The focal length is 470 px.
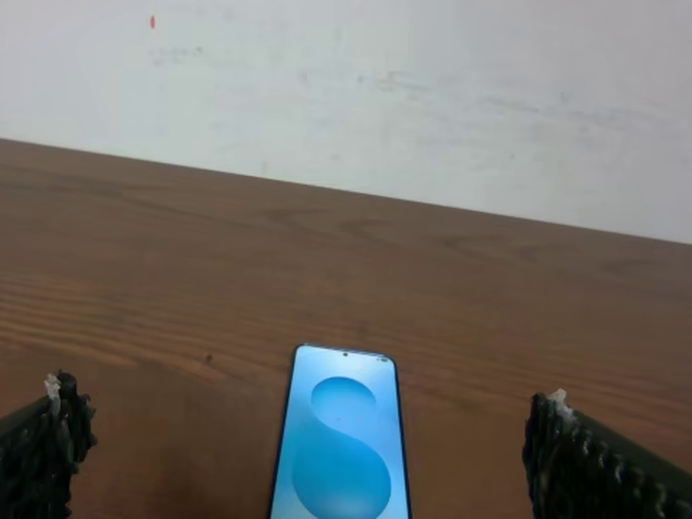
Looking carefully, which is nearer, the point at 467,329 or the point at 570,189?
the point at 467,329

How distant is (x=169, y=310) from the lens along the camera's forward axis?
35.8 centimetres

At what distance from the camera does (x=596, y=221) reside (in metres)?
0.651

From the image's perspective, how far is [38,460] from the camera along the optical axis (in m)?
0.079

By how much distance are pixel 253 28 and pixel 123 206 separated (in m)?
0.244

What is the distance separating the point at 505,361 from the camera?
38.3cm

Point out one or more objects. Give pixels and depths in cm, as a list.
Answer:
- phone (338, 454): 27.0 cm
- pale wall (424, 100): 56.1 cm

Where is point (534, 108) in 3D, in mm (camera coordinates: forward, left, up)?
(570, -221, 178)

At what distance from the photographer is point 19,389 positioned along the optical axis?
271 millimetres

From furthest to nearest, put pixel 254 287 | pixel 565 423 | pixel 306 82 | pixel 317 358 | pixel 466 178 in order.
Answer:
1. pixel 466 178
2. pixel 306 82
3. pixel 254 287
4. pixel 317 358
5. pixel 565 423

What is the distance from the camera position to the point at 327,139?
22.83 inches

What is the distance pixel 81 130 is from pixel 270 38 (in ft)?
0.869

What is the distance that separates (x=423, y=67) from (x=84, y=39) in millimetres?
389

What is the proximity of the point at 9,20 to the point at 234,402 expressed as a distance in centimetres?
51.8

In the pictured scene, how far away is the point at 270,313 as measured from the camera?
0.379 metres

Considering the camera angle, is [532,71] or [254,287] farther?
[532,71]

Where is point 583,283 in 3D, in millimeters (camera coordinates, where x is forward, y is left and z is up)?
(520, -253, -26)

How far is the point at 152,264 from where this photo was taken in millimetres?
405
